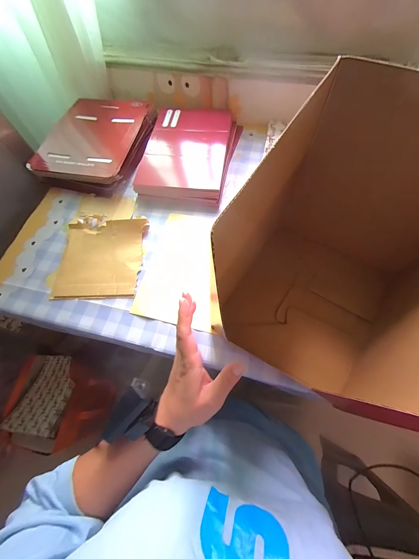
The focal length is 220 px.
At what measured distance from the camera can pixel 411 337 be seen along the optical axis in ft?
0.738

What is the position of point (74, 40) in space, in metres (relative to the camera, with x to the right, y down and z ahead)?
(-0.293, -0.519, 0.475)

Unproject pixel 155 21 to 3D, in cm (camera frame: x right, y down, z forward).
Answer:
(-13.0, -62.2, 52.6)

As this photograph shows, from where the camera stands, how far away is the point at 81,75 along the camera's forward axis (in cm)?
54.2

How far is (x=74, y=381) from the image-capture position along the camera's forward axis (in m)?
0.772

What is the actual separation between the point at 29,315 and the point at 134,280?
18.0 cm

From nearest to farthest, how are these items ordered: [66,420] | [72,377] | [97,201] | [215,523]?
[215,523]
[97,201]
[66,420]
[72,377]

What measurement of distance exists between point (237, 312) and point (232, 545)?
0.230m

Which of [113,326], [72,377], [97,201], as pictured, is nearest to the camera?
[113,326]

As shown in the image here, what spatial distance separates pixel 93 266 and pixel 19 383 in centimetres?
72.9

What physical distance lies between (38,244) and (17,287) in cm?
9.3

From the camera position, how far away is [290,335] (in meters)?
0.326

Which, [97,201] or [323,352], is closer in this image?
[323,352]

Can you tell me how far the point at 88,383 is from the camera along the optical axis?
0.746 meters

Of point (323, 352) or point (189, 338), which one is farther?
point (323, 352)

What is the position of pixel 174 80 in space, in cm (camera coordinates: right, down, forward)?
(-8.2, -46.7, 51.2)

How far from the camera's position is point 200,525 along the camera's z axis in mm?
187

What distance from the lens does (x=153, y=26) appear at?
1.745ft

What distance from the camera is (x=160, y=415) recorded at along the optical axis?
10.43 inches

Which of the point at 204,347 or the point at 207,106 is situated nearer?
the point at 204,347

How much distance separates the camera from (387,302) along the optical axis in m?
0.327

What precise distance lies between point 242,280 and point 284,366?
0.461 ft

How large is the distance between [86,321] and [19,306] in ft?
0.413
